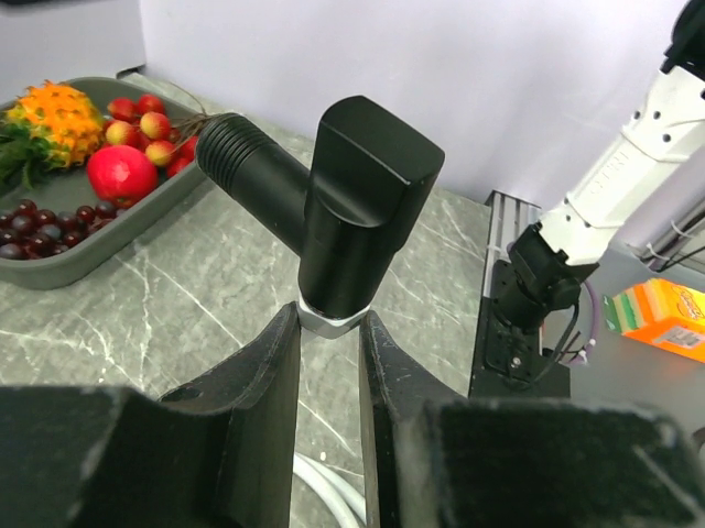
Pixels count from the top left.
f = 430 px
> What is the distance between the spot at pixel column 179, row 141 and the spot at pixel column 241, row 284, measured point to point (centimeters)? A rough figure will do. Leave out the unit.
24
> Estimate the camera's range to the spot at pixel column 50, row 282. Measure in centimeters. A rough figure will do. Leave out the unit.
45
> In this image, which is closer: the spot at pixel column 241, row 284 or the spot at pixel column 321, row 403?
spot at pixel column 321, row 403
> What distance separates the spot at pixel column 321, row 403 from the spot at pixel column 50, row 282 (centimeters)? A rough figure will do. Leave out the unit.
31
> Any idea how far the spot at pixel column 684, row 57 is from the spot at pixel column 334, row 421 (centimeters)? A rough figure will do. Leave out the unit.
45
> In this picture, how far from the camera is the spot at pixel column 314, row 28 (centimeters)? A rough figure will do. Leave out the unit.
70
